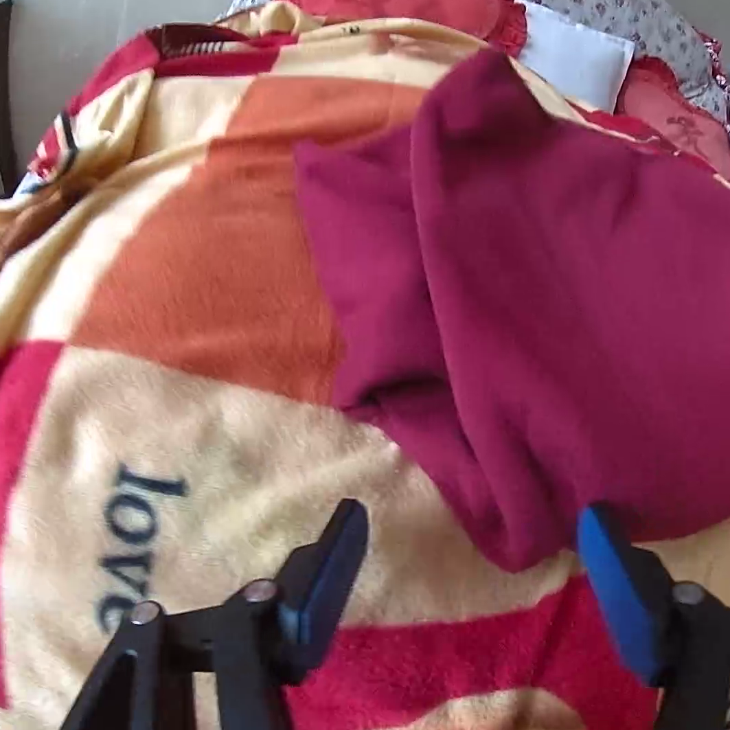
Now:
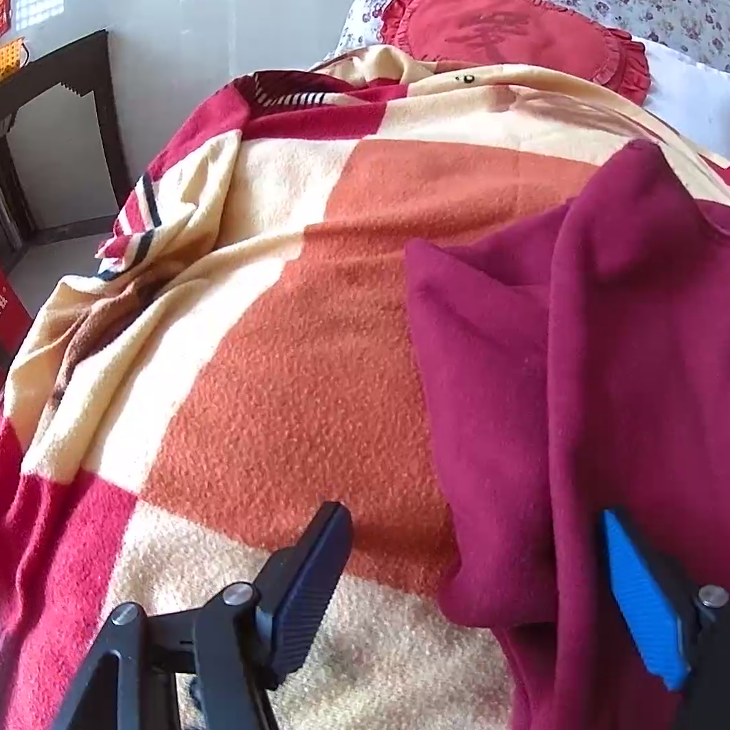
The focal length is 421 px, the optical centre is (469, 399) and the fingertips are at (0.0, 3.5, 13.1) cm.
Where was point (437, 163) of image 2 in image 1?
[323, 92]
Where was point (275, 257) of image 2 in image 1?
[183, 164]
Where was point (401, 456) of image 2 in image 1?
[292, 291]
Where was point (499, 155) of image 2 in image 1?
[376, 85]
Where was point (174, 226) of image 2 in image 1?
[95, 145]
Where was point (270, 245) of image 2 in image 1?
[179, 155]
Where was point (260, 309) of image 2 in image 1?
[173, 197]
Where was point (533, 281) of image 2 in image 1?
[402, 167]
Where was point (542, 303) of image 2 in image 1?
[407, 177]
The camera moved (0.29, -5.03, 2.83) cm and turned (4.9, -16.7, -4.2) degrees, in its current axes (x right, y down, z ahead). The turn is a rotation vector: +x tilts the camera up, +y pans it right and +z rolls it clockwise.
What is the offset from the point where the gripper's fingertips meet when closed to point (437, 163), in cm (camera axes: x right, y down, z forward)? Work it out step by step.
In image 1: (323, 92)
Lens distortion: too large to triangulate
Estimated depth ≈ 20.8 cm
Right of the camera ≈ -1.8 cm
Down from the camera ≈ -13.1 cm
Offset = (right, down, depth) − fingertips = (-1.8, -13.1, 20.8) − (0.0, 3.5, 13.1) = (-1.8, -16.6, 7.7) cm
Between the fingers? no
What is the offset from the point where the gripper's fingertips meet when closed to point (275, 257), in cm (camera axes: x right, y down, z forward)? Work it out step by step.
In image 1: (183, 164)
Lens distortion: too large to triangulate
Estimated depth ≈ 17.4 cm
Right of the camera ≈ -9.1 cm
Down from the camera ≈ -6.6 cm
Offset = (right, down, depth) − fingertips = (-9.1, -6.6, 17.4) − (0.0, 3.5, 13.1) = (-9.1, -10.1, 4.3) cm
Between the fingers? no
